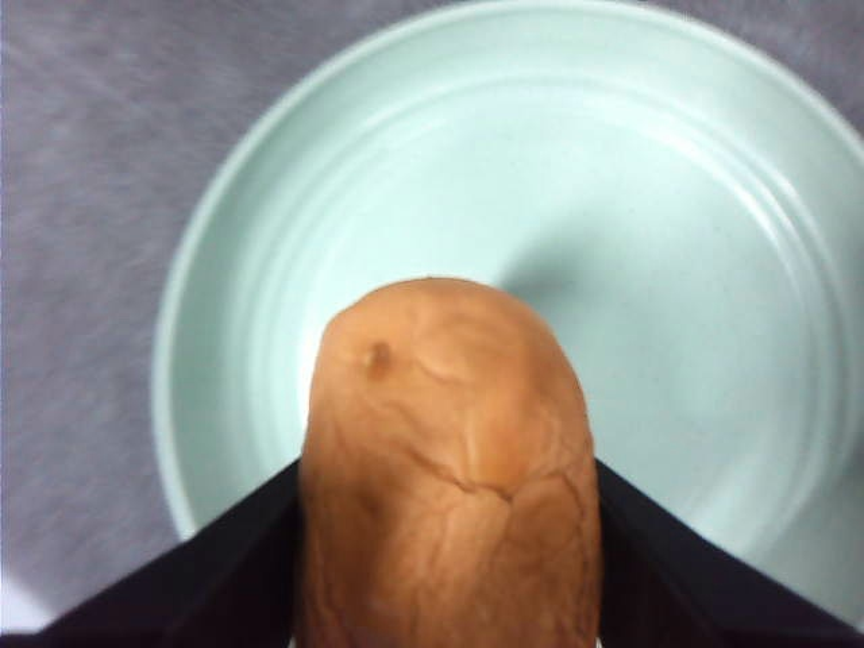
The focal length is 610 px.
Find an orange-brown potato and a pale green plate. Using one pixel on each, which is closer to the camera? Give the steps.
Orange-brown potato: at (448, 479), depth ≈ 8.0 cm
Pale green plate: at (604, 161), depth ≈ 17.6 cm
Depths: 8.0 < 17.6
Closer to the camera: orange-brown potato
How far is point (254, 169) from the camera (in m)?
0.171
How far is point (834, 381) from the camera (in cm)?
16.3
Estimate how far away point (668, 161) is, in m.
0.173
